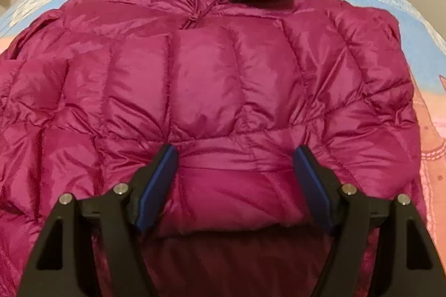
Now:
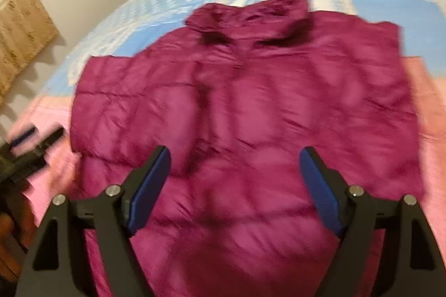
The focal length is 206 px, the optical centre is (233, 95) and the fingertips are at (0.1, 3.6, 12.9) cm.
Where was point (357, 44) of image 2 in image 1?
[349, 23]
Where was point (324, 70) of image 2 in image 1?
[307, 41]
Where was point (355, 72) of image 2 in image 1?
[346, 54]
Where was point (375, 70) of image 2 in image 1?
[372, 58]
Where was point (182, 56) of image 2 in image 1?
out of view
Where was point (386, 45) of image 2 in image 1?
[385, 32]
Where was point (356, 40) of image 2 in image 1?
[348, 18]
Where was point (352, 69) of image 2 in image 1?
[343, 49]
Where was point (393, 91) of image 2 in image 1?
[393, 89]
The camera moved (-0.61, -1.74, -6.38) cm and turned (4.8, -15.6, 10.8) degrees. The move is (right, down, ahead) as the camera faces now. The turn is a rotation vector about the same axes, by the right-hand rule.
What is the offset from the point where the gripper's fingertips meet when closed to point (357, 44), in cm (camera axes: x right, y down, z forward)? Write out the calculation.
Same point in image 1: (349, 23)
Lens distortion: noticeable, but triangulation still works here
With the camera's turn undone = (349, 23) rotated by (-4.8, 15.6, -10.8) degrees = (414, -1)
Shift in x = 414 - 357 = 57 px
Pixels from centre = 414 - 233 = 181 px
Depth = (focal length * move right - pixels from centre * move ahead) / shift = (206 * (-0.61) - 181 * (-6.38)) / 57 = (-125.66 - (-1154.78)) / 57 = 1029.12 / 57 = 18.1 cm
Right of the camera ~ 12.8 cm
Down from the camera ~ -5.3 cm
Offset = (right, down, depth) - fingertips = (12.8, -5.3, 18.1) - (0.1, 3.6, 12.9) = (12.7, -8.9, 5.2) cm
Between the fingers? no
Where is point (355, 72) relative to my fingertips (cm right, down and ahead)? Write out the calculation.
Same point in image 1: (346, 54)
Lens distortion: noticeable, but triangulation still works here
With the camera's turn undone = (346, 54) rotated by (-4.8, 15.6, -10.8) degrees = (419, 35)
Shift in x = 419 - 355 = 64 px
Pixels from centre = 419 - 233 = 186 px
Depth = (focal length * move right - pixels from centre * move ahead) / shift = (206 * (-0.61) - 186 * (-6.38)) / 64 = (-125.66 - (-1186.68)) / 64 = 1061.02 / 64 = 16.6 cm
Right of the camera ~ 11.3 cm
Down from the camera ~ -2.2 cm
Offset = (right, down, depth) - fingertips = (11.3, -2.2, 16.6) - (0.1, 3.6, 12.9) = (11.2, -5.8, 3.7) cm
Between the fingers? no
